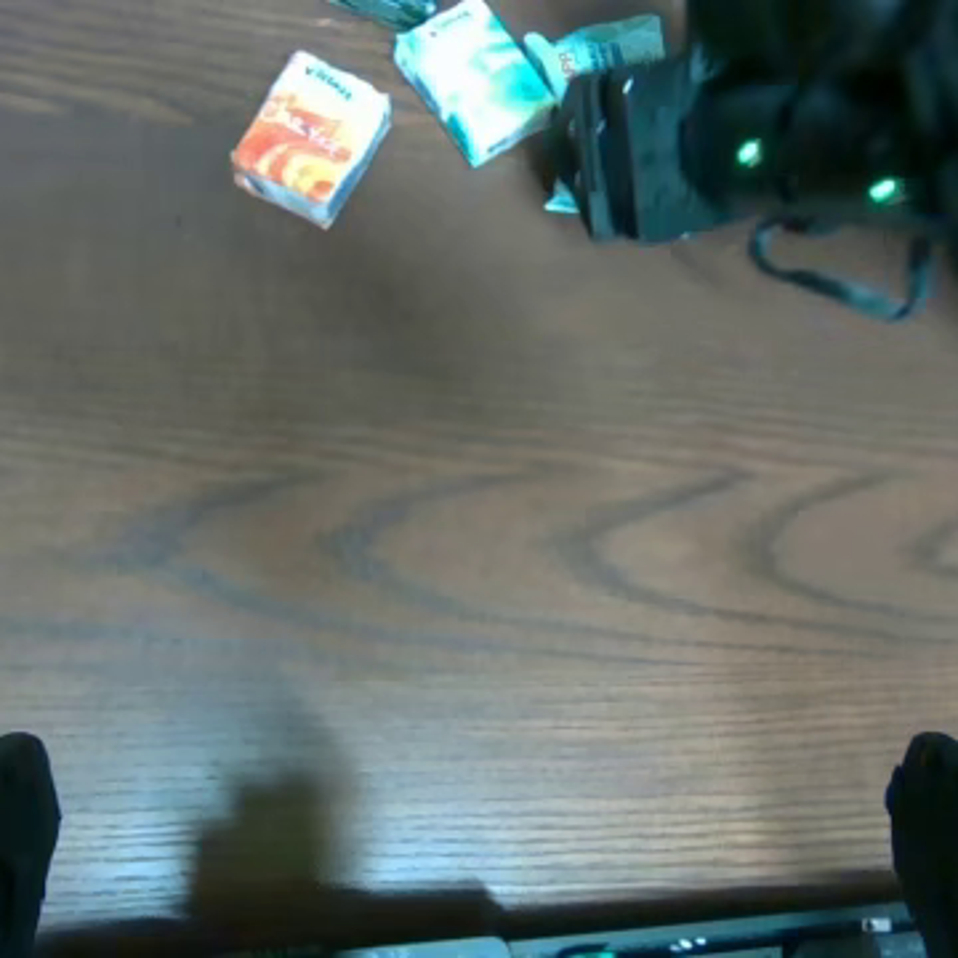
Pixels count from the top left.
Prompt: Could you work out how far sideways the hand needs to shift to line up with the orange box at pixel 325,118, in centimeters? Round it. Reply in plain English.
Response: About 7 cm left, I think.

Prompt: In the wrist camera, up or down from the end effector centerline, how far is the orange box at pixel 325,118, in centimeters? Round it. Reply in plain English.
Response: Jog 5 cm up.

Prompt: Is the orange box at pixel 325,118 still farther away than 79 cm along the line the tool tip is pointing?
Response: No

